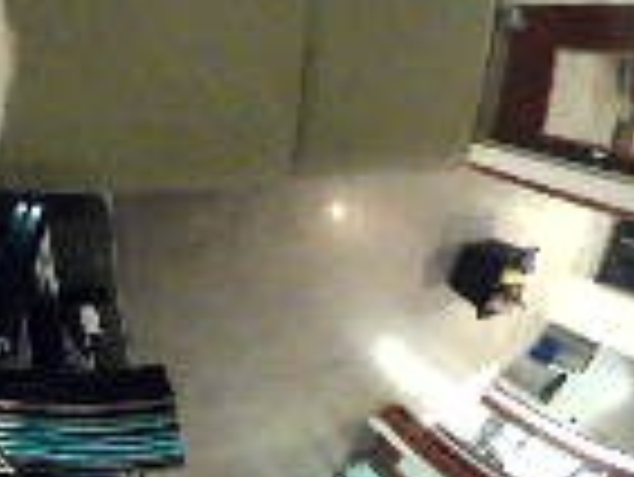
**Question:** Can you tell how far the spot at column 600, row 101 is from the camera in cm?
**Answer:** 215.0 centimetres.

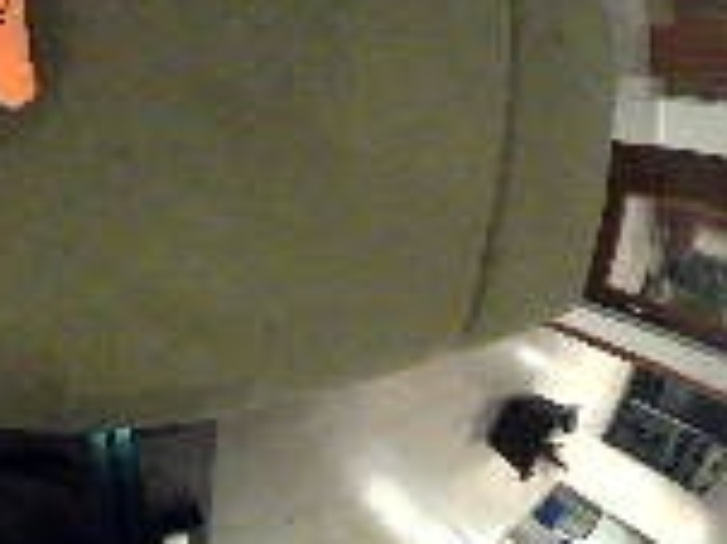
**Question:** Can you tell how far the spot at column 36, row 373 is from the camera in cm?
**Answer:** 18.4 centimetres.

